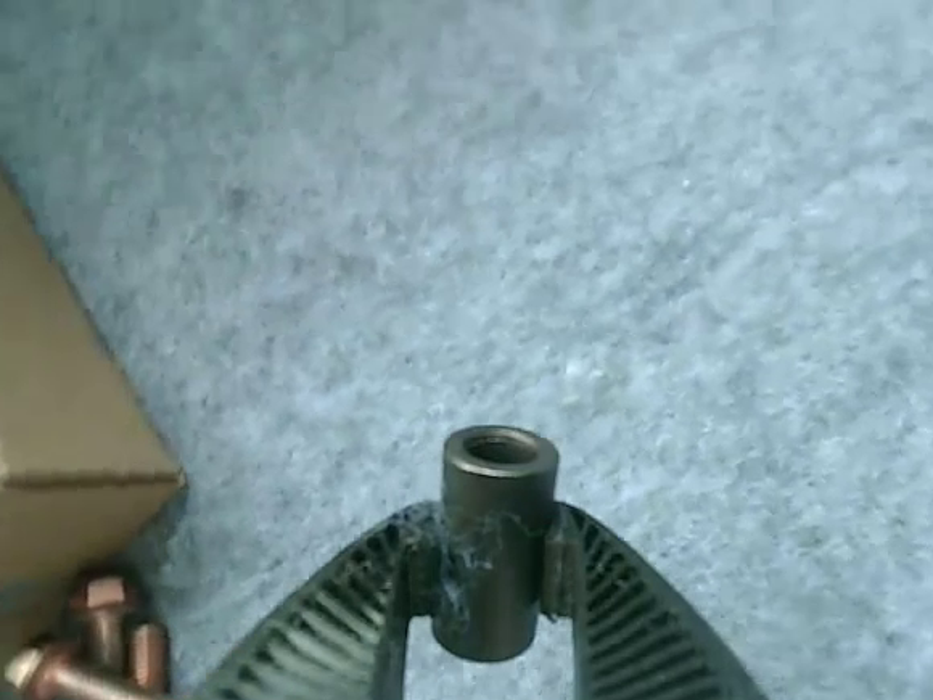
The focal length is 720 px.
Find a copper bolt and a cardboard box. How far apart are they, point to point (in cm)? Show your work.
Copper bolt: at (148, 644), depth ≈ 19.0 cm
Cardboard box: at (87, 470), depth ≈ 16.9 cm
Offset in the image plane ≈ 4.8 cm
Depth offset = 19.0 − 16.9 = 2.1 cm
Distance = √(offset in the image plane² + depth offset²) = √(4.8² + 2.1²) = 5.2 cm
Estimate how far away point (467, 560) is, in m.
0.110
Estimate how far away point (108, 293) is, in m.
0.209
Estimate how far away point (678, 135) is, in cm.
16.2
